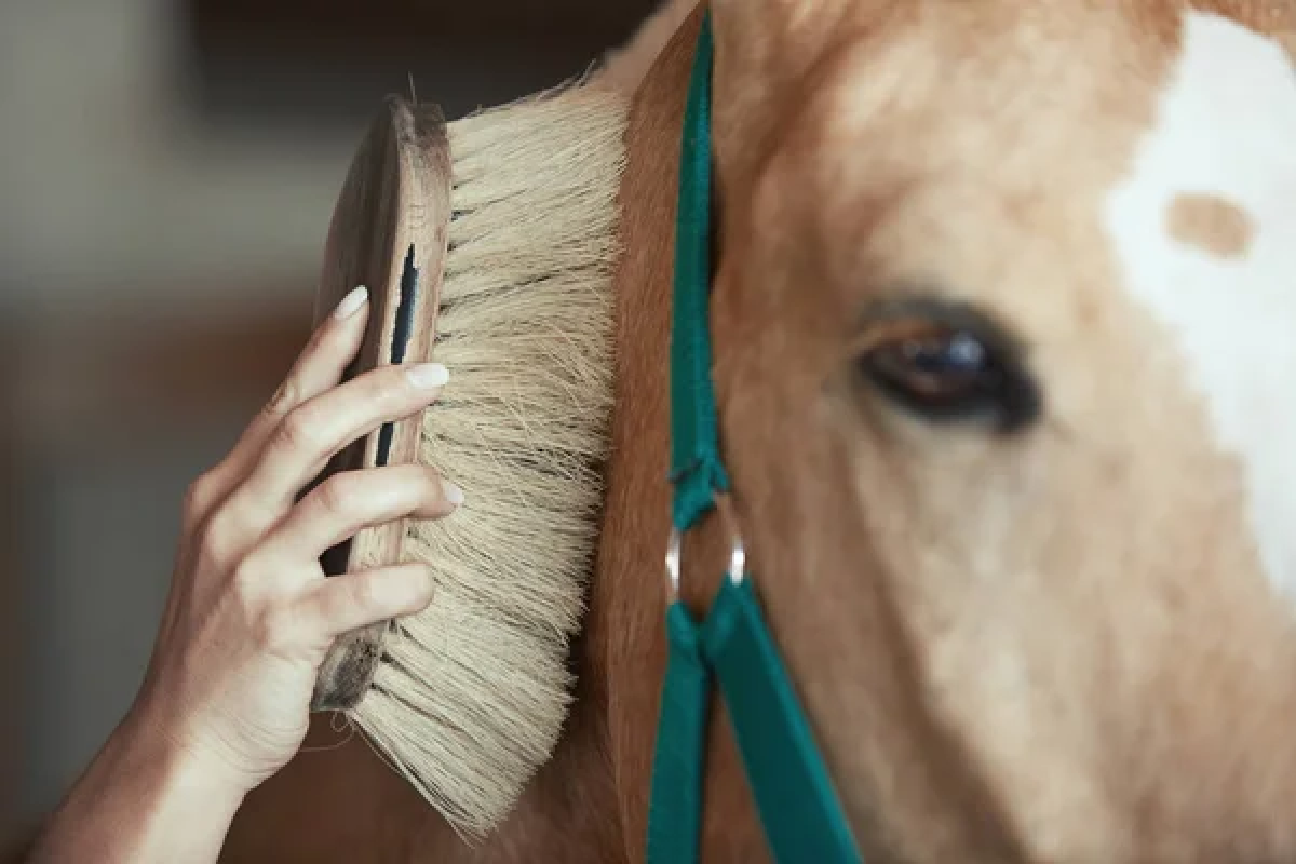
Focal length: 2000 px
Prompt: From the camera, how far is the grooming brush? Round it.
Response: 28 inches

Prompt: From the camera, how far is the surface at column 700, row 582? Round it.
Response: 25 inches

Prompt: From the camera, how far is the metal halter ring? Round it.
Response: 24 inches

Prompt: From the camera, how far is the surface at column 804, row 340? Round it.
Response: 24 inches

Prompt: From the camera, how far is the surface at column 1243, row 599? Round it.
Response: 21 inches

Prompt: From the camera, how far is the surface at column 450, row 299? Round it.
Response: 28 inches

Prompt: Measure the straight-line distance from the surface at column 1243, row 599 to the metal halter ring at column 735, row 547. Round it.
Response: 6 inches

